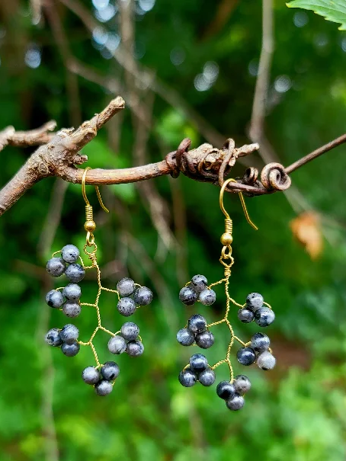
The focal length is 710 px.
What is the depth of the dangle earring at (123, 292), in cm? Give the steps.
Opposite edges: (85, 168), (106, 395)
Physical size ~ 4.8 cm
Size in the image = sqrt((106 - 85)**2 + (395 - 168)**2) = 228 px
Depth = focal length * physical size / size in the image = 710 * 4.8 / 228 = 14.9 cm
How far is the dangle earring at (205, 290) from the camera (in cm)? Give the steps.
Opposite edges: (225, 180), (232, 411)
Physical size ~ 4.9 cm
Size in the image = sqrt((232 - 225)**2 + (411 - 180)**2) = 231 px
Depth = focal length * physical size / size in the image = 710 * 4.9 / 231 = 15.1 cm
